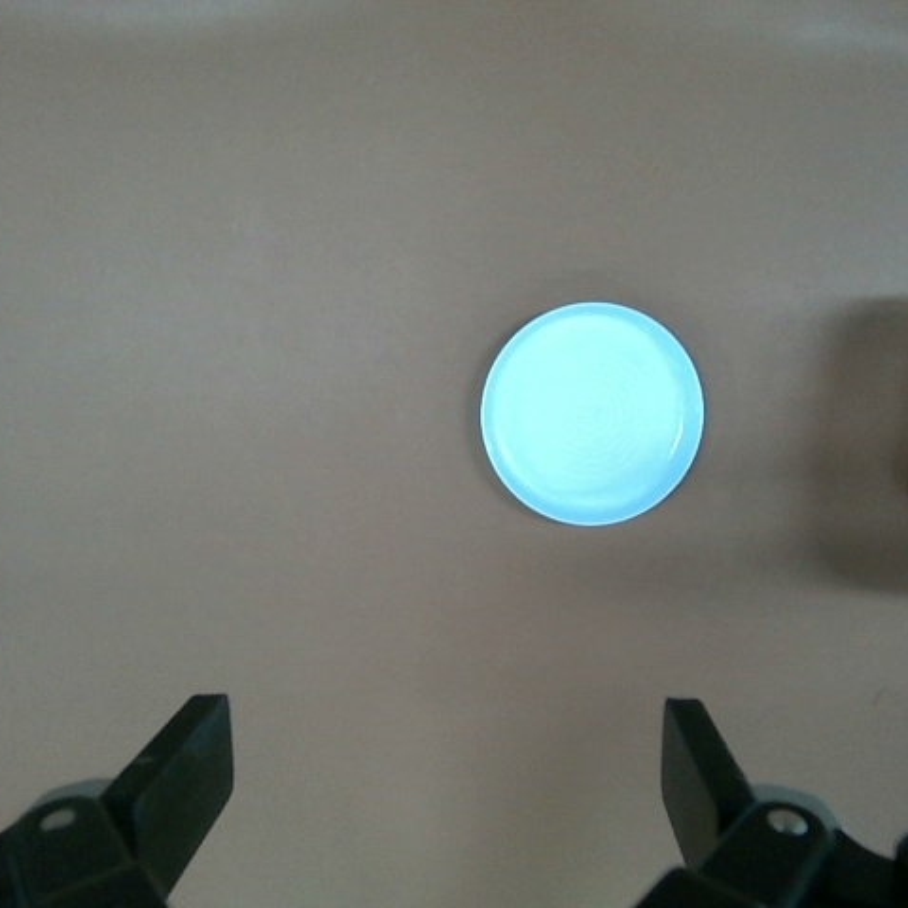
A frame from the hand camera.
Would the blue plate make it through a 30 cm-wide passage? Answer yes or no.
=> yes
